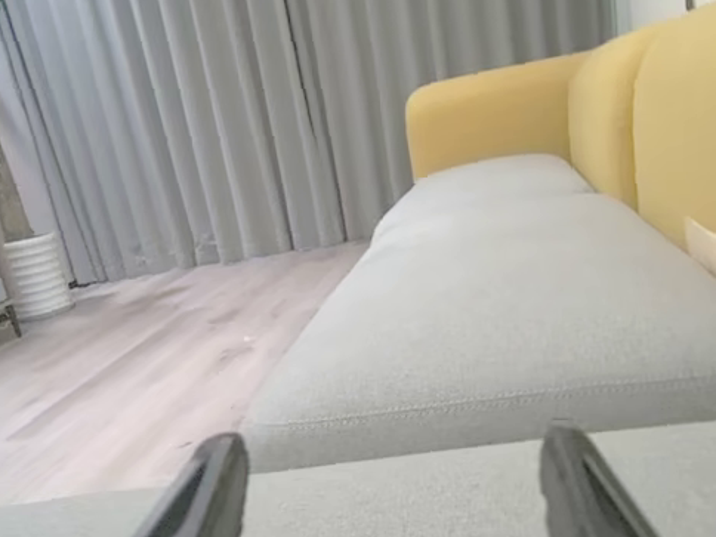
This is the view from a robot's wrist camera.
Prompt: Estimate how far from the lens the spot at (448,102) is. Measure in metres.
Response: ~2.88 metres

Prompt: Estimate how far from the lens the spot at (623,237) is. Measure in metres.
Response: ~1.10 metres

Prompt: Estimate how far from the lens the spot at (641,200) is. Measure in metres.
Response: ~1.52 metres

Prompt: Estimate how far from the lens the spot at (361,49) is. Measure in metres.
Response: ~3.73 metres

